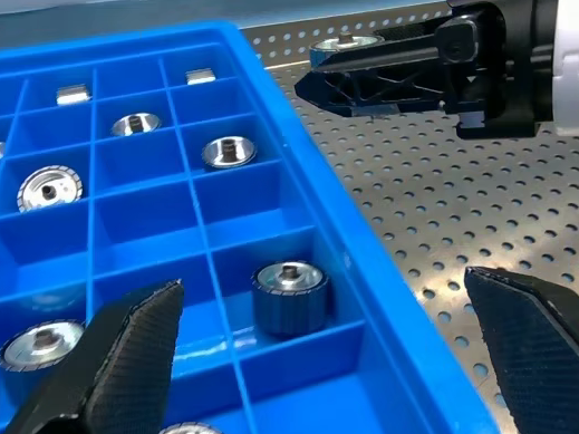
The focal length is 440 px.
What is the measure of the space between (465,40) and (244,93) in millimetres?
178

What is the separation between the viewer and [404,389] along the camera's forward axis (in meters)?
0.14

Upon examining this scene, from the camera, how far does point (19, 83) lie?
1.004 ft

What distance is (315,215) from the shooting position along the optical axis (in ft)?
0.67

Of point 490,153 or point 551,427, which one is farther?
point 490,153

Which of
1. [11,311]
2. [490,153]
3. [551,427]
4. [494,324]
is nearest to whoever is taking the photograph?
[551,427]

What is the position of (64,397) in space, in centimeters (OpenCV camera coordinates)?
(-3.1, 2.5, 6.0)

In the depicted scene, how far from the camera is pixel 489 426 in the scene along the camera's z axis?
0.399 feet

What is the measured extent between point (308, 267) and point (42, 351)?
11.5 centimetres

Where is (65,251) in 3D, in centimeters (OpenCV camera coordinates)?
(-12.0, 1.9, 23.2)

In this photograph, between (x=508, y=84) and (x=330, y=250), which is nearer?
(x=508, y=84)

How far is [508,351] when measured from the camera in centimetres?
8.6

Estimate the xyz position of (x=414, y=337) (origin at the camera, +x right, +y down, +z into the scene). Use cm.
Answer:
(4.1, 4.0, 14.2)

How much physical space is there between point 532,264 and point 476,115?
5.70 inches

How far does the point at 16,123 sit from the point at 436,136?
0.966 ft

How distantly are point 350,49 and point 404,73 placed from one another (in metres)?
0.03

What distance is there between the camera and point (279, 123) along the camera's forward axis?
0.24m

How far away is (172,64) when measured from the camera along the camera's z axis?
0.33 metres

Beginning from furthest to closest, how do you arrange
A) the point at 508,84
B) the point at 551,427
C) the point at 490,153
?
the point at 490,153
the point at 508,84
the point at 551,427

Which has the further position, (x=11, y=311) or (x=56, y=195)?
(x=56, y=195)

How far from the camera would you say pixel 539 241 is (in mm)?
272

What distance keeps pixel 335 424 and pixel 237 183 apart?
13.3 cm

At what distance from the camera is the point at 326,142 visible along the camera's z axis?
12.82 inches
